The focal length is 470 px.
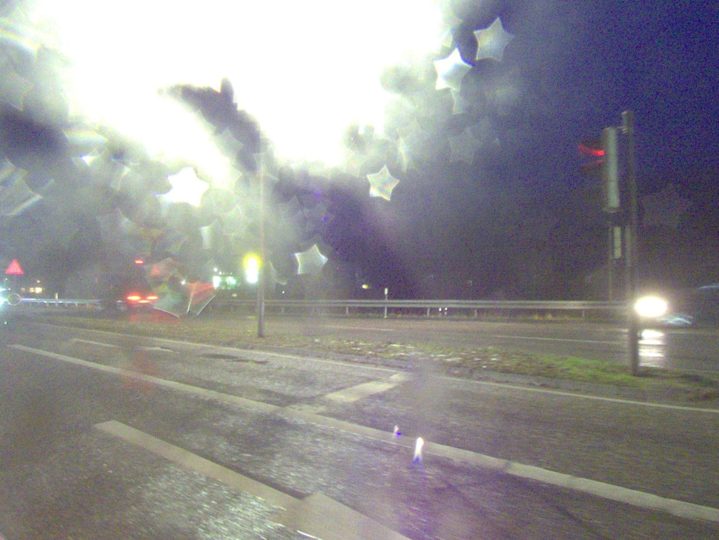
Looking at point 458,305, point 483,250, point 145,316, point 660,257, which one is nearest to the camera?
point 458,305

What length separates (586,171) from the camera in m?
7.18

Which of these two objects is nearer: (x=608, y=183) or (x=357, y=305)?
(x=608, y=183)

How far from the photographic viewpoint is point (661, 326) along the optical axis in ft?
50.1

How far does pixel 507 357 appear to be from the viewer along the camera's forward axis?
7.90 m

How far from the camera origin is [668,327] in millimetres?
14201

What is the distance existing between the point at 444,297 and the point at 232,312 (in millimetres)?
15335

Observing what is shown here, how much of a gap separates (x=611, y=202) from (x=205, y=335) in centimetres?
974

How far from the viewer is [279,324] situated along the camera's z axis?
57.7ft

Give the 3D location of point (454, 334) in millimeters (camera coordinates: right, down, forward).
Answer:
(2522, 1692, 12801)

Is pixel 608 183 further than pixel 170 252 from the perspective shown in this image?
No

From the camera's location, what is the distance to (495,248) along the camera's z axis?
7261 cm

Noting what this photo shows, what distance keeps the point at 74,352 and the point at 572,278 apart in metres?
21.2

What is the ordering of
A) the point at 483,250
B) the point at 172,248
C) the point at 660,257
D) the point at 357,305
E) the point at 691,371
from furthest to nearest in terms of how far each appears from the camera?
the point at 483,250 → the point at 172,248 → the point at 660,257 → the point at 357,305 → the point at 691,371

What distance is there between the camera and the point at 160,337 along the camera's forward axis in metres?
13.1

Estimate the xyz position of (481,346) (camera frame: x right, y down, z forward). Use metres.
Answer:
(2.68, 1.63, 10.55)

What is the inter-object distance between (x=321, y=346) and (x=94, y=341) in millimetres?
6794

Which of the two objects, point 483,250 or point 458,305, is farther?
point 483,250

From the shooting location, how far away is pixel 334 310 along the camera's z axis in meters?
26.1

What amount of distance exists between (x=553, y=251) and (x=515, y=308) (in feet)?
17.2

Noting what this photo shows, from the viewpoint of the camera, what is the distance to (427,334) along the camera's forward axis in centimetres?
1319

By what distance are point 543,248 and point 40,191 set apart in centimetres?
2631

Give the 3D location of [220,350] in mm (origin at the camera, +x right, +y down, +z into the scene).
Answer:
(-3099, 1740, 10450)
